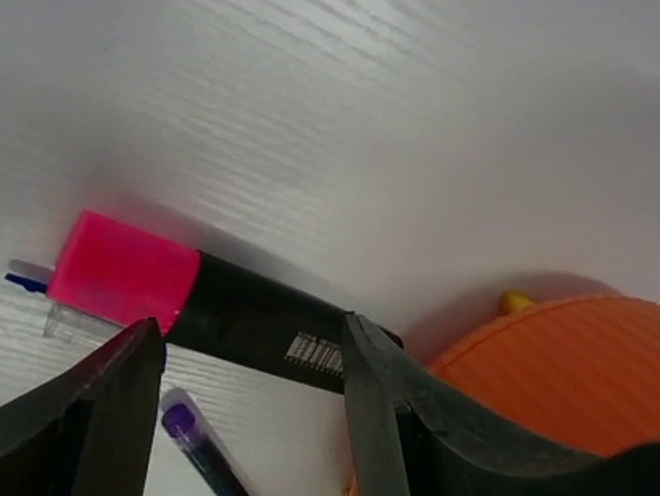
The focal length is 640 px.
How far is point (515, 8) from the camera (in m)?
0.180
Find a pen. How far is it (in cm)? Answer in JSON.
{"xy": [182, 424], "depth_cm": 19.8}
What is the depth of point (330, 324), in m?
0.191
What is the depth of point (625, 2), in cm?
18.8
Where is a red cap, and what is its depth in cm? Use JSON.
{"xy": [118, 272], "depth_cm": 16.5}
